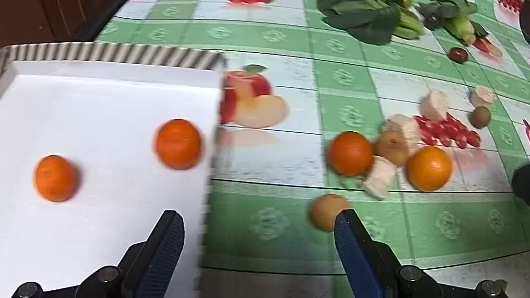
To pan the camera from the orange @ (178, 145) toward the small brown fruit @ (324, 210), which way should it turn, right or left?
right
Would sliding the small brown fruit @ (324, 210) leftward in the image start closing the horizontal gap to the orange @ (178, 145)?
yes
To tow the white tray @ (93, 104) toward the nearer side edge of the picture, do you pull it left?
yes
